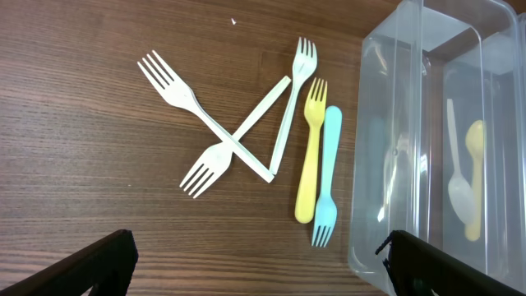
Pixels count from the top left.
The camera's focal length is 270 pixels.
- Work out how far left or right the yellow fork at pixel (315, 104) is from the claw.
- 5.9 cm right, roughly.
- What's the depth of the yellow spoon at pixel (475, 131) in this frame?
- 34.3 cm, roughly.
- would 50 cm of forward travel leave the gripper short of the yellow fork at pixel (315, 104)
Return a boolean.
- False
- left or right for the yellow spoon at pixel (475, 131)
- That's right.
- how much to nudge the hand left or right for the white utensil at pixel (306, 60)
- Roughly 4.8 cm right for the white utensil at pixel (306, 60).
